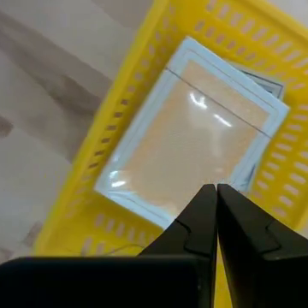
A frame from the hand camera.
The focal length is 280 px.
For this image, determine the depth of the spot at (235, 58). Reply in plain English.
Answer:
In camera coordinates, the spot at (235, 58) has a depth of 16.6cm.
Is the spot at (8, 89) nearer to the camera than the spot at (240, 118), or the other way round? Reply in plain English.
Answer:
Between the spot at (240, 118) and the spot at (8, 89), the one more in the foreground is the spot at (240, 118).
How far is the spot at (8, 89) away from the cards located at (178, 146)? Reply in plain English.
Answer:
The spot at (8, 89) and the cards located at (178, 146) sit about 11.2cm from each other.
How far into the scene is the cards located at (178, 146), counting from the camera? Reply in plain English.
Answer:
From where the picture was taken, the cards located at (178, 146) is about 14.3cm away.
